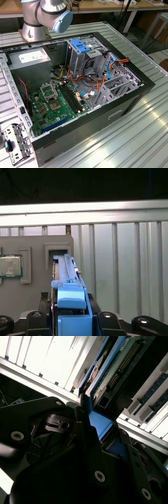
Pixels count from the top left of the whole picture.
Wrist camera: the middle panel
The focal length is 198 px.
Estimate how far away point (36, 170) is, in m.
1.160
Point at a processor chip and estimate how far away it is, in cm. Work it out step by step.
Location: (10, 267)
Endpoints: (10, 254), (11, 277)
Size in the image = sqrt((11 - 10)^2 + (277 - 254)^2) = 23 px
Physical size ≈ 3.6 cm
Distance = focal length * physical size / size in the image = 198 * 3.6 / 23 = 31.0 cm
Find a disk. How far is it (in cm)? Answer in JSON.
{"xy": [67, 287], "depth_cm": 13.5}
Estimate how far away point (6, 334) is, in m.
0.098
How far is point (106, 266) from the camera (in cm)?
34.2
